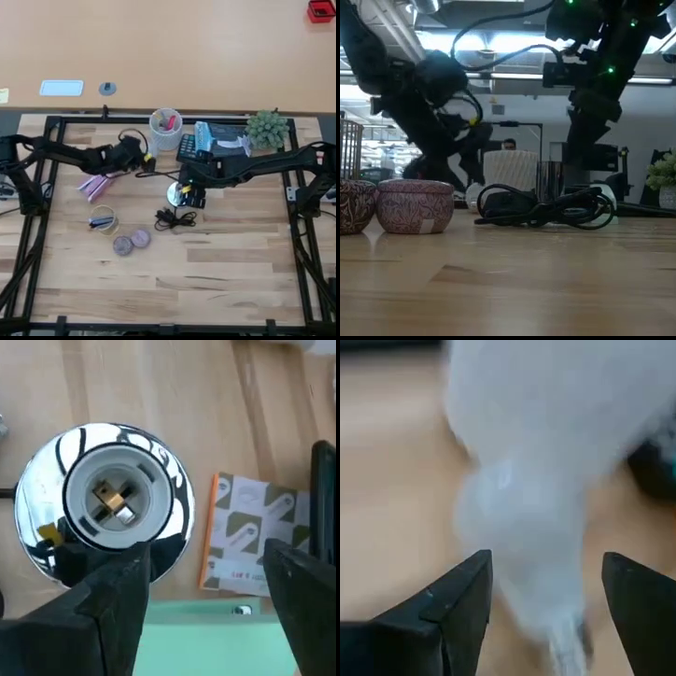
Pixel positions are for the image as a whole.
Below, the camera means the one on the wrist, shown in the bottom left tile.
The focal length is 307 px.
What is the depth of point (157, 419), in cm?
19.3
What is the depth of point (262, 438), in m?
0.214
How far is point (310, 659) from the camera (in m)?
0.078
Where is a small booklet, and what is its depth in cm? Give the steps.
Pixel: (242, 542)
Opposite edges: (250, 594), (264, 482)
Apparent span = sqrt((264 - 250)**2 + (594 - 482)**2) = 113 px
True span ~ 7.4 cm
Depth = focal length * true span / apparent span = 307 * 7.4 / 113 = 20.1 cm
